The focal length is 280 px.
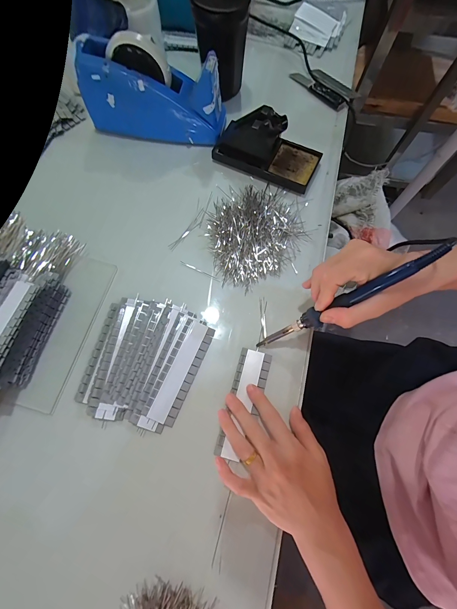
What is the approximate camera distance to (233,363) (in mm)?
354

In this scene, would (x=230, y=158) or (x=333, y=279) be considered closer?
(x=333, y=279)

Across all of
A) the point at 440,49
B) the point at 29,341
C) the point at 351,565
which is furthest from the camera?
the point at 440,49

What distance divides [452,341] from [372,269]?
1.240m

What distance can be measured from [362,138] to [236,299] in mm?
1131

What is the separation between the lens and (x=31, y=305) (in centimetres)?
33.0

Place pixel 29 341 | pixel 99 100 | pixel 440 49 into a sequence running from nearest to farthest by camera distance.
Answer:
pixel 29 341, pixel 99 100, pixel 440 49

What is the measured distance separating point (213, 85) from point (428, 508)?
1.965ft

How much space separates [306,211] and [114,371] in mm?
350

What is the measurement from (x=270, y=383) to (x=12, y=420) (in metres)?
0.309

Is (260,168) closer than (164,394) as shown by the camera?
No

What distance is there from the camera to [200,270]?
0.395 metres

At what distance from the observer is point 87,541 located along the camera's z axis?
298 mm

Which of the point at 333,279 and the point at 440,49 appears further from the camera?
the point at 440,49

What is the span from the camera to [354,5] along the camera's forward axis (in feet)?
1.886

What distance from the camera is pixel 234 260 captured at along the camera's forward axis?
39.4cm

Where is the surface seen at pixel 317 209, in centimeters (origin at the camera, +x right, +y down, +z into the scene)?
(13.6, -14.5, 43.2)

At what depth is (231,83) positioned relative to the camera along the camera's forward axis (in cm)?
49.0

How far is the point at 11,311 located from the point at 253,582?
386 mm

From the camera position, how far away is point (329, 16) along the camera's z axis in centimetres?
55.1

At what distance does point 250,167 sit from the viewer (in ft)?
1.445

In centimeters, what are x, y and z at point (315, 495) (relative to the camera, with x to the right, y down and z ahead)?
(8.7, 19.0, 28.1)

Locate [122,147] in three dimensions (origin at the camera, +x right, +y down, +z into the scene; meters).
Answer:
(-0.176, -0.261, 0.470)
